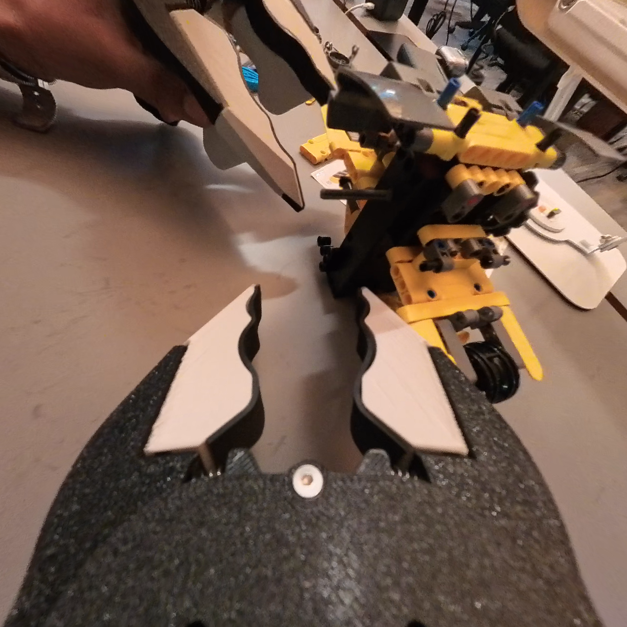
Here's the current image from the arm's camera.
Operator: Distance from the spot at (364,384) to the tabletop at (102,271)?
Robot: 6.8 inches
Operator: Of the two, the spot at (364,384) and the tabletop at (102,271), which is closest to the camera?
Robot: the spot at (364,384)
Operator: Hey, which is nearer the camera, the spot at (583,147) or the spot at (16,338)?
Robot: the spot at (16,338)
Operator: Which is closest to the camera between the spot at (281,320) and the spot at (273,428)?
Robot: the spot at (273,428)
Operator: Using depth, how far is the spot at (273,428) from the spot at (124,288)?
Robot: 4.9 inches
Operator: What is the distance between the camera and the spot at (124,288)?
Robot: 6.3 inches
